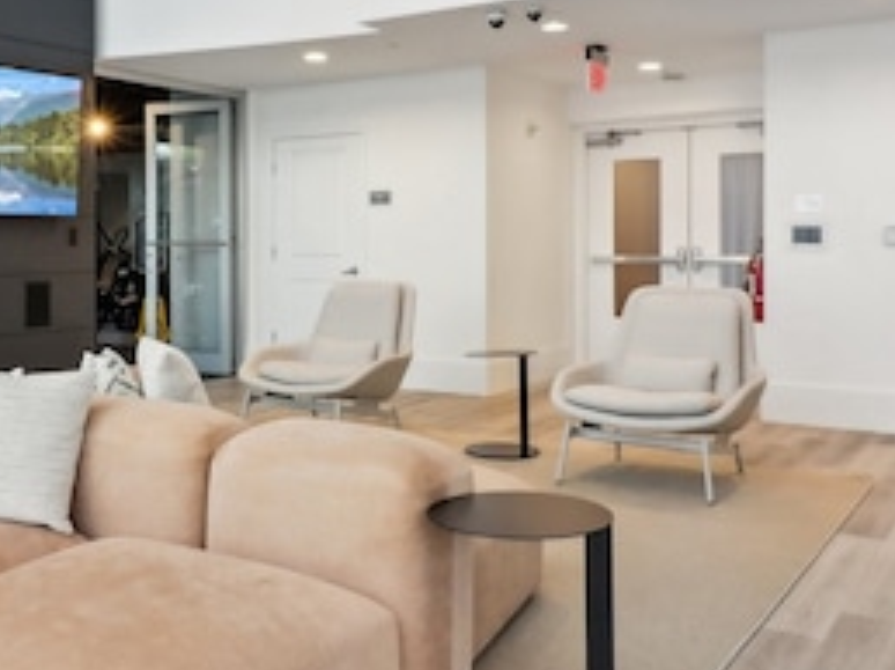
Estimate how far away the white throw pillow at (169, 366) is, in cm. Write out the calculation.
Edges: (139, 338), (211, 405)
Real size ≈ 32.0 cm
Size in pixels = √((211 − 139)² + (405 − 338)²) = 98 px
Focal length ≈ 1030 px
Depth = focal length × real size ÷ size in pixels = 1030 × 32.0 ÷ 98 = 336.3 cm
